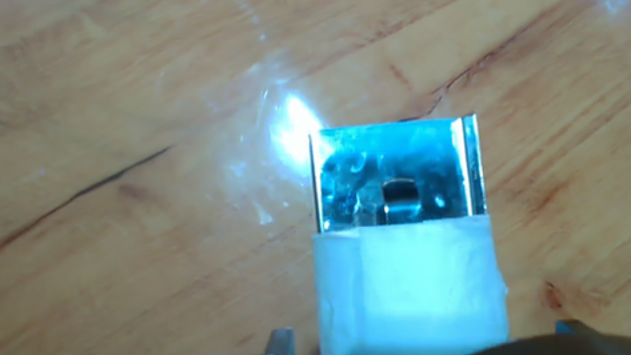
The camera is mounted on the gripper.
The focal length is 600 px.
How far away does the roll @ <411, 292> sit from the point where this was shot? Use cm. approximately 25.4 cm
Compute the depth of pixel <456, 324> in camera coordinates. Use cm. approximately 25.4 cm
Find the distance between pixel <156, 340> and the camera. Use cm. approximately 36.6 cm
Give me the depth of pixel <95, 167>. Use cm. approximately 37.8 cm
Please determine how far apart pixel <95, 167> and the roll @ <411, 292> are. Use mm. approximately 223 mm
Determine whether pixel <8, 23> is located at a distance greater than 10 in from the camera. yep
